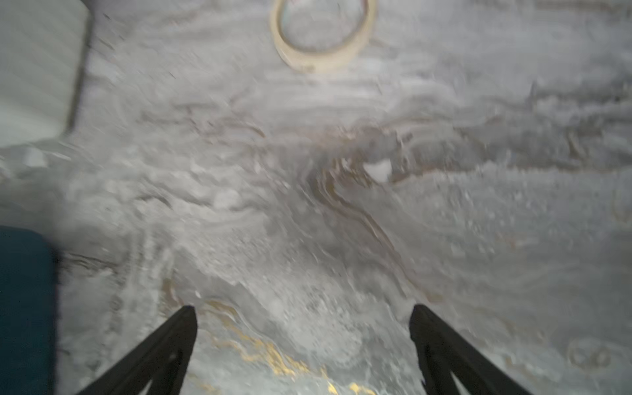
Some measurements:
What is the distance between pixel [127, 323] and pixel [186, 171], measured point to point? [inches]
5.1 inches
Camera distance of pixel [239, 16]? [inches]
9.7 inches
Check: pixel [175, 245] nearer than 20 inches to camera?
yes
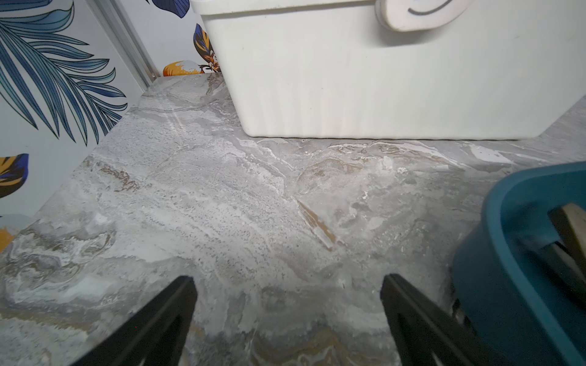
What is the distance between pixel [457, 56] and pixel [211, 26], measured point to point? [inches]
7.4 inches
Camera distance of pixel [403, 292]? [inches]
3.1 inches
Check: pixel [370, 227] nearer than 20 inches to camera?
yes
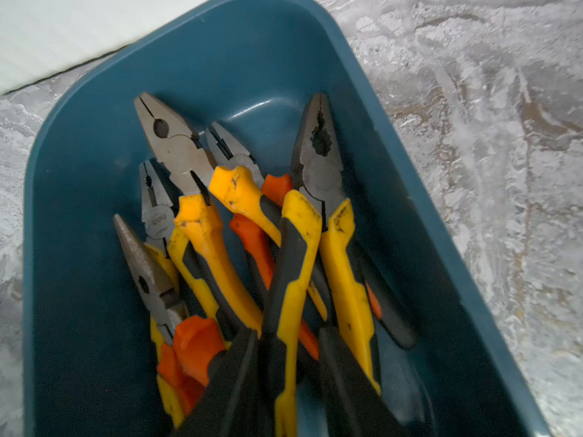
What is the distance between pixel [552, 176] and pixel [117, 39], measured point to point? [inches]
12.4 inches
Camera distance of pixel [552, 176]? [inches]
4.9 inches
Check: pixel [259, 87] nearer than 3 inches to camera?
no
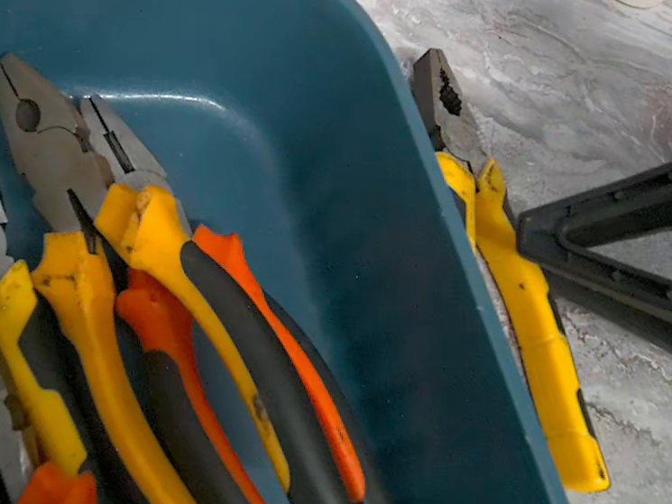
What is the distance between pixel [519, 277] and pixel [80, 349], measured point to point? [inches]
6.8 inches
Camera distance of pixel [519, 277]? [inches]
10.2 inches
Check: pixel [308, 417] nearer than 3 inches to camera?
no
